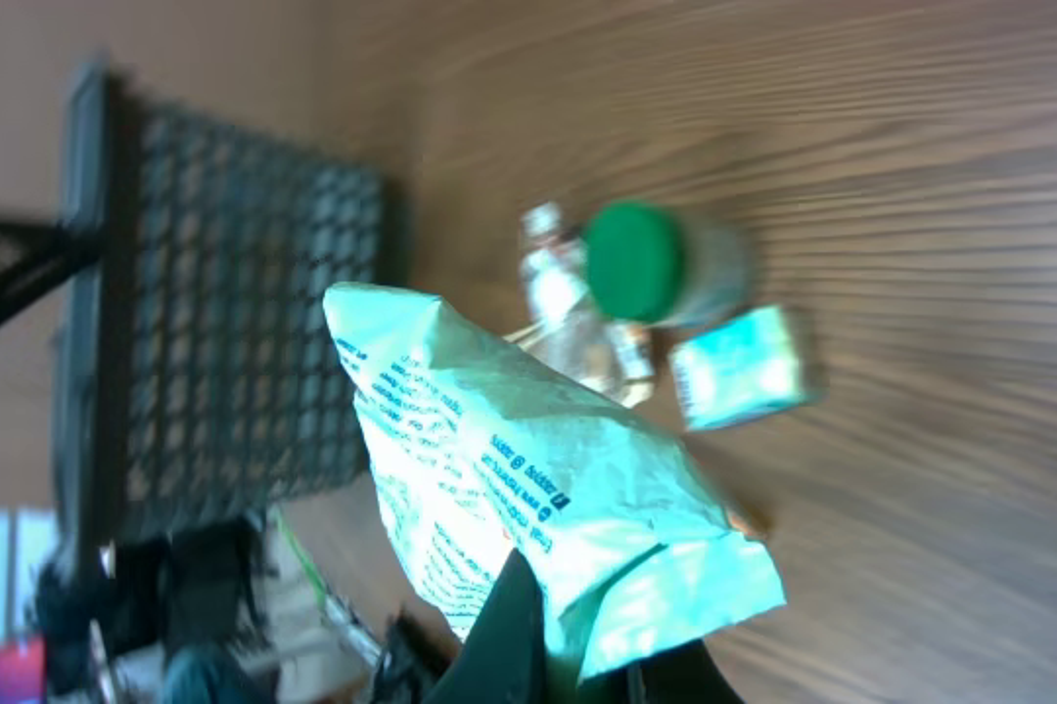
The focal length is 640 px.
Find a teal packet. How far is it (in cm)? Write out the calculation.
Location: (738, 368)
Edges: (727, 323), (754, 417)
Size in the image = √((754 − 727)² + (417 − 323)²) = 98 px
True size ≈ 5.4 cm
Distance = focal length × true size ÷ size in the image = 640 × 5.4 ÷ 98 = 35.3 cm
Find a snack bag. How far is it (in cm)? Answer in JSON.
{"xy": [521, 466], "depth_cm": 8.6}
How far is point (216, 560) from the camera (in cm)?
279.2
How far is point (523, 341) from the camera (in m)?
0.511
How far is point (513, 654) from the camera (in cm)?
6.3
